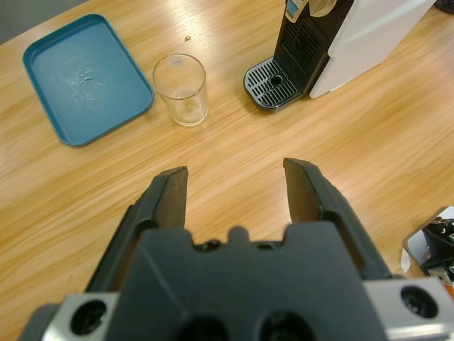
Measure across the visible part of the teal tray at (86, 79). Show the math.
Real size ≈ 17.3 cm
Edges: (41, 104), (130, 54)
Size in the image = √((130 − 41)² + (104 − 54)²) = 102 px
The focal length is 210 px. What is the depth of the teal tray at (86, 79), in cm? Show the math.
Distance = focal length × real size / size in the image = 210 × 17.3 / 102 = 35.6 cm
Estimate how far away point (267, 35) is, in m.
0.398
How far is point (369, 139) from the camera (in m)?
0.359
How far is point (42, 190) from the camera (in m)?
0.330
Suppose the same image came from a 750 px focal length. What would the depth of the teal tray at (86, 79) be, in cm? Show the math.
Distance = focal length × real size / size in the image = 750 × 17.3 / 102 = 127.2 cm
